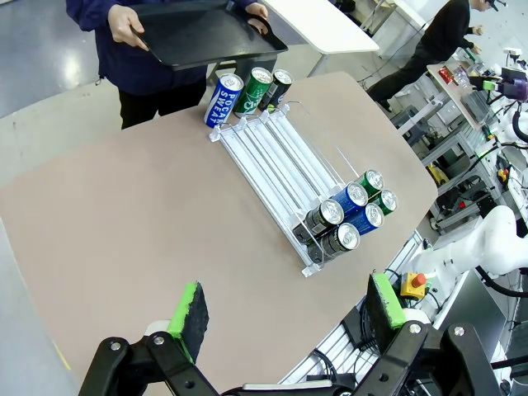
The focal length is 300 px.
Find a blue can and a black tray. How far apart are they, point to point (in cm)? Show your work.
Blue can: at (229, 86), depth ~ 57.8 cm
Black tray: at (187, 35), depth ~ 62.2 cm
Difference in the image plane ~ 19.7 cm
Depth difference = 62.2 - 57.8 = 4.4 cm
Straight-line distance = sqrt(difference in the image plane**2 + depth difference**2) = sqrt(19.7**2 + 4.4**2) = 20.2 cm
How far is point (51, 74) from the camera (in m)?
1.486
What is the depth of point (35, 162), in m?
1.250
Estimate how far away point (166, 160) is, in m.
0.592
